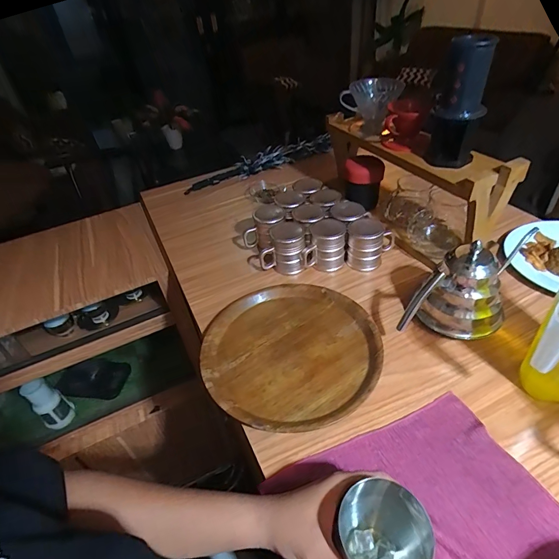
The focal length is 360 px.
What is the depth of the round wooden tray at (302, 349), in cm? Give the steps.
Edges: (199, 359), (383, 359)
Real size: about 31.0 cm
Apparent size = 383 - 199 = 184 px
Depth = focal length * real size / apparent size = 360 * 31.0 / 184 = 60.7 cm
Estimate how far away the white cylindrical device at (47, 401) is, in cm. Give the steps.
Edges: (31, 381), (68, 425)
Real size: about 16.6 cm
Apparent size = sqrt((68 - 31)^2 + (425 - 381)^2) = 57 px
Depth = focal length * real size / apparent size = 360 * 16.6 / 57 = 104.8 cm
